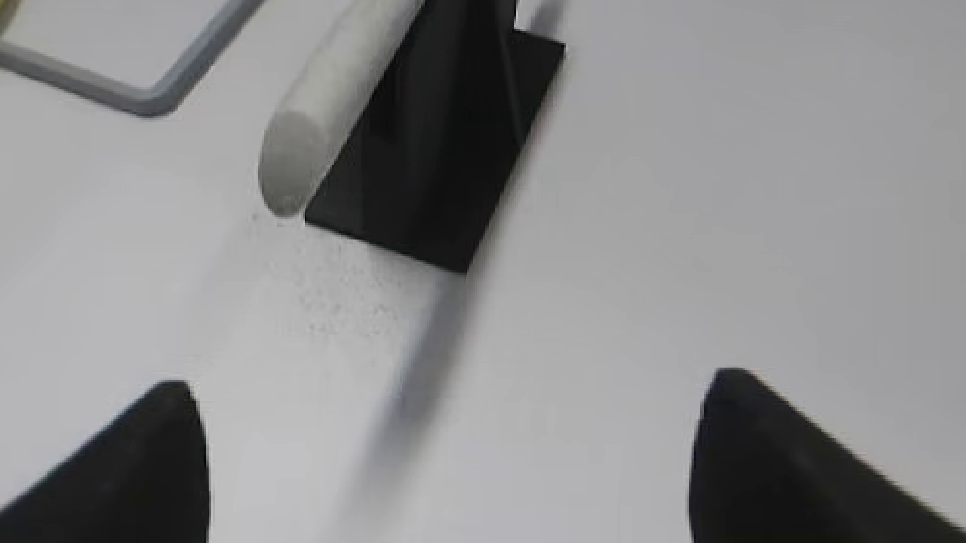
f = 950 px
Question for the scene: gripper goes 15 centimetres ahead in its facing direction — is the knife stand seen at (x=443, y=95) still beyond it?
=> Yep.
